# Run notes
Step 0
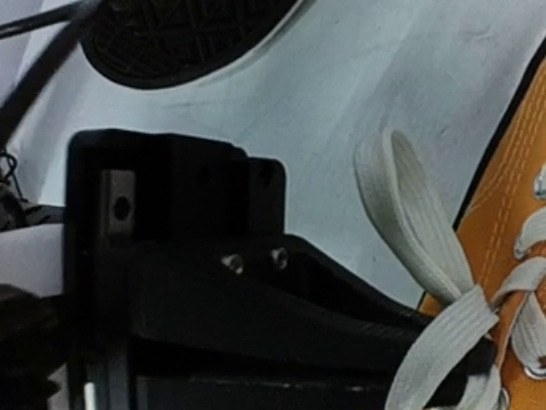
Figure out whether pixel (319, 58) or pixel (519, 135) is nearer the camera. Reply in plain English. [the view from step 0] The nearer one is pixel (519, 135).
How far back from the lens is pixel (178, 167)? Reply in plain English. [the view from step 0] Close to 146 mm.
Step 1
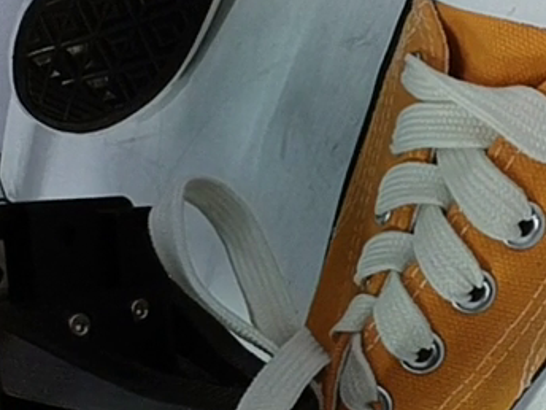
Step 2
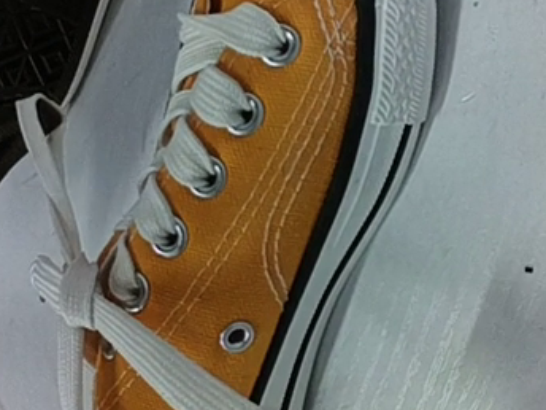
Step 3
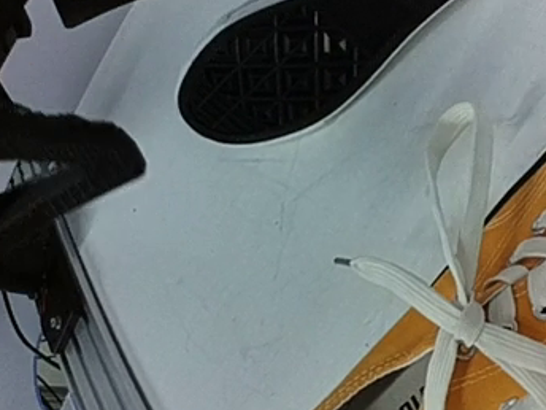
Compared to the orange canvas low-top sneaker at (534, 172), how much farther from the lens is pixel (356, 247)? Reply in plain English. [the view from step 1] I'd say 41 mm.
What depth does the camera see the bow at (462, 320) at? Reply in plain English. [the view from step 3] It's about 178 mm away.
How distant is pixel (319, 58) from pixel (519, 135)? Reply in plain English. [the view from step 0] I get 127 mm.
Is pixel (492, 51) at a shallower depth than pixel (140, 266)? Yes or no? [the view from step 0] No
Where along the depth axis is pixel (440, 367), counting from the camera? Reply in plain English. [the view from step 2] The depth is 134 mm.
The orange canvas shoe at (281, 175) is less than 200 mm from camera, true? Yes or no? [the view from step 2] Yes
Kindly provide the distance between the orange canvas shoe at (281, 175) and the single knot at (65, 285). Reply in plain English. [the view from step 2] It's about 58 mm.
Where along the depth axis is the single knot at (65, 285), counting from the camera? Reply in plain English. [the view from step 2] 126 mm.
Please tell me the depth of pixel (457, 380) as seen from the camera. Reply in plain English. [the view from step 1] 105 mm or so.
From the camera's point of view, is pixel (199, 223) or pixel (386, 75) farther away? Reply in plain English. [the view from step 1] Pixel (199, 223), it's more distant.
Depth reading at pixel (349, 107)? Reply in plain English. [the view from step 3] Around 338 mm.
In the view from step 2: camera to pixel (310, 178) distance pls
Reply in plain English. 122 mm.
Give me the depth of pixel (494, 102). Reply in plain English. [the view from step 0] Pixel (494, 102) sits about 187 mm away.
